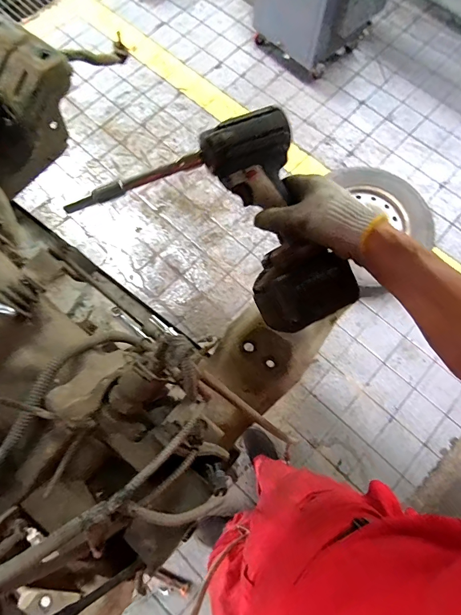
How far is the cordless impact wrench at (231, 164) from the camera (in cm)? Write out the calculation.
Edge pixels: (66, 213), (278, 108)
Actual size across the line of sight: about 29.3 cm
Size in pixels = sqrt((278 - 66)^2 + (213 - 108)^2) = 237 px
Focal length: about 350 px
Distance from the camera = focal length * actual size / size in pixels = 350 * 29.3 / 237 = 43.3 cm
